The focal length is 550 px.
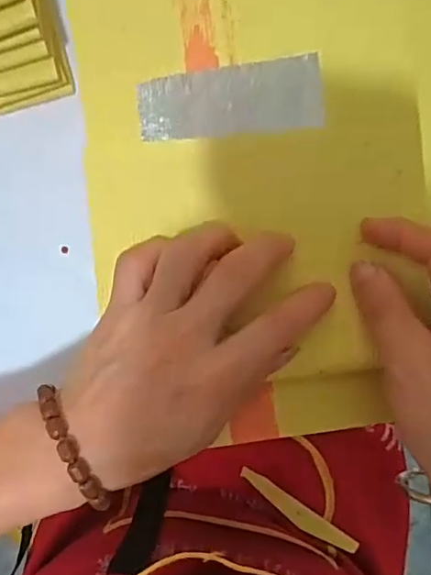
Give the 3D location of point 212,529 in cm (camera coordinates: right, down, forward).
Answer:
(-0.2, 19.7, 42.2)

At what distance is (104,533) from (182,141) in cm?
32.9

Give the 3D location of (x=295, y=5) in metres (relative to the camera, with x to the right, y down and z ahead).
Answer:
(0.036, -0.126, 0.281)

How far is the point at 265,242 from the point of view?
0.250m

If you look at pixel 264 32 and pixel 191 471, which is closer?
pixel 264 32

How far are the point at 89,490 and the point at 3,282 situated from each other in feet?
0.869

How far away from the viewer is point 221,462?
1.634ft

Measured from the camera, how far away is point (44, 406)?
226 millimetres

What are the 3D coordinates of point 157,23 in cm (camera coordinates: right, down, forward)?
(-2.8, -11.9, 28.0)

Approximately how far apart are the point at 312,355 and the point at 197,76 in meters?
0.142

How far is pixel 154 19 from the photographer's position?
0.279 metres

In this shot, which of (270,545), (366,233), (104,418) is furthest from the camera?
(270,545)

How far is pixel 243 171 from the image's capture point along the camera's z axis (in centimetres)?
27.6

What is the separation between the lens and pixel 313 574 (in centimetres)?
40.7

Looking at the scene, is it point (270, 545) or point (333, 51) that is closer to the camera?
point (333, 51)

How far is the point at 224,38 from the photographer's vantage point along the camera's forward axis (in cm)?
28.0

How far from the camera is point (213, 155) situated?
27.6 cm

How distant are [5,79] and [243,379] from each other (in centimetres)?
28.2

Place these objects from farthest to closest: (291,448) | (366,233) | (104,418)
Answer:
1. (291,448)
2. (366,233)
3. (104,418)

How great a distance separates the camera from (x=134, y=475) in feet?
0.740

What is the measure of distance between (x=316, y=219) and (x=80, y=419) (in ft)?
0.473

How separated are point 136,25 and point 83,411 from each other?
0.591 feet

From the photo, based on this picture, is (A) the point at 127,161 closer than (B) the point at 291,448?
Yes
